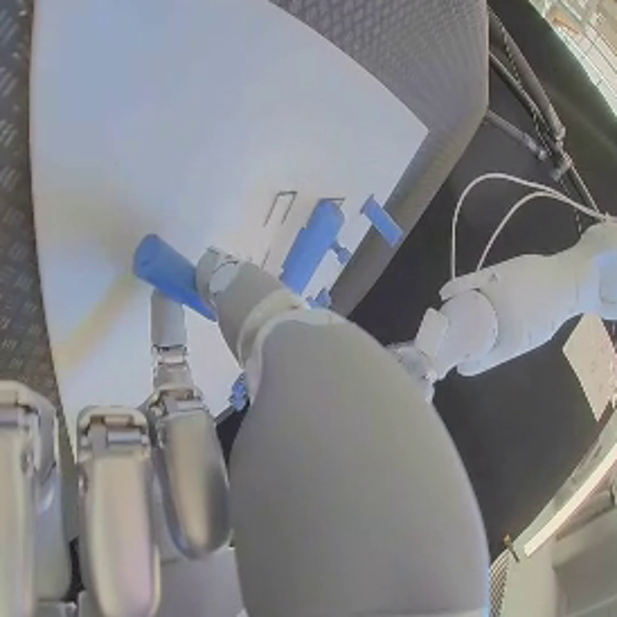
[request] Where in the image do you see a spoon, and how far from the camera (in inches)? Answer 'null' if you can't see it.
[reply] null
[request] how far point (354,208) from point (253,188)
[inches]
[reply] 6.6
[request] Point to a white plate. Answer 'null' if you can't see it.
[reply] (156,84)
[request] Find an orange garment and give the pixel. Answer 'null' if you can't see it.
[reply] null
